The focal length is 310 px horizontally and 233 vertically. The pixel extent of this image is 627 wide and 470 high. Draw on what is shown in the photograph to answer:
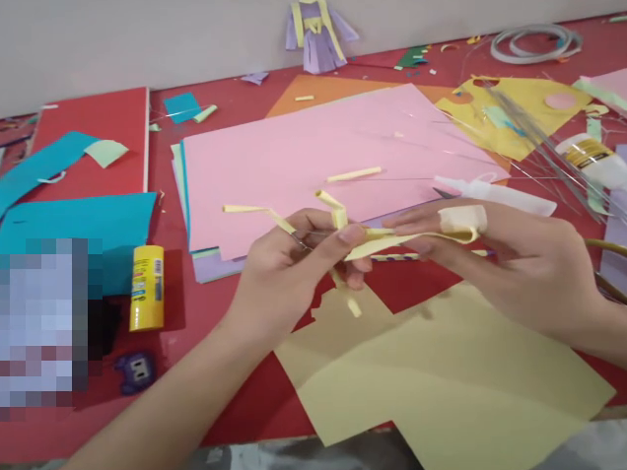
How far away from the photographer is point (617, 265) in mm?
243

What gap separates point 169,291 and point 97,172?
0.226 meters

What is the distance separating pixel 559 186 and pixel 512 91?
0.569 feet

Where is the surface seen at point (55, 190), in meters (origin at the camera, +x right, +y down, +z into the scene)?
(-0.300, -0.070, 0.369)

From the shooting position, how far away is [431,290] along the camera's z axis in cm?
25.2

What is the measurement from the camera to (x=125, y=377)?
0.884ft

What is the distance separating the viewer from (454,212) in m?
0.157

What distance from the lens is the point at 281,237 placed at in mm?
201

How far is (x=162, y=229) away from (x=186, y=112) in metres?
0.227

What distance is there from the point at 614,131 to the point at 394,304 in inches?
12.84

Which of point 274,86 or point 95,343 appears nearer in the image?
point 95,343

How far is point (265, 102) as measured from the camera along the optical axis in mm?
400

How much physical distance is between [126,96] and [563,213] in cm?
57.8

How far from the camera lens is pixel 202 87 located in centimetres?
44.2

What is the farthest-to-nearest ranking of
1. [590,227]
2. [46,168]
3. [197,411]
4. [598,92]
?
[46,168], [598,92], [590,227], [197,411]

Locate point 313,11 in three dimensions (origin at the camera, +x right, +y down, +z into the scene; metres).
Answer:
(0.000, -0.361, 0.353)

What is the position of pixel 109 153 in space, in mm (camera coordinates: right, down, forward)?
(-250, -134, 383)

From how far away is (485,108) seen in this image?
33.5 cm

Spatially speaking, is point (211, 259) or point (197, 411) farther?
point (211, 259)

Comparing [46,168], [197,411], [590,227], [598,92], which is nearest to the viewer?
[197,411]

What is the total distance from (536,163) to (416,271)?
0.196 metres

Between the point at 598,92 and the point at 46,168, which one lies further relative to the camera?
the point at 46,168

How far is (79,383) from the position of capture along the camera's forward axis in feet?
0.877
